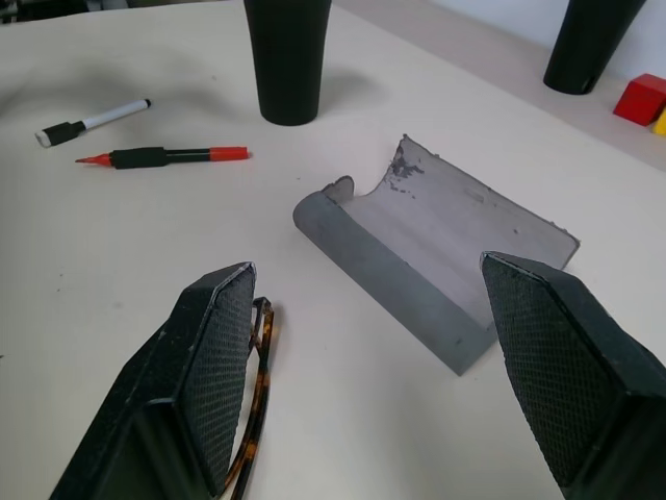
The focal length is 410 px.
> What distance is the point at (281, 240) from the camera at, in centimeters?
Approx. 29.1 centimeters
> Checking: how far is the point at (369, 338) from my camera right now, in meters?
Approx. 0.237 meters
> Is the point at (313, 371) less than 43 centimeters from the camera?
Yes
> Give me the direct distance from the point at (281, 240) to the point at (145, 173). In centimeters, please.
Approx. 14.1 centimeters
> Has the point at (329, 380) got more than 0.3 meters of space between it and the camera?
No
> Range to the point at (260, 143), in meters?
Approx. 0.380 meters
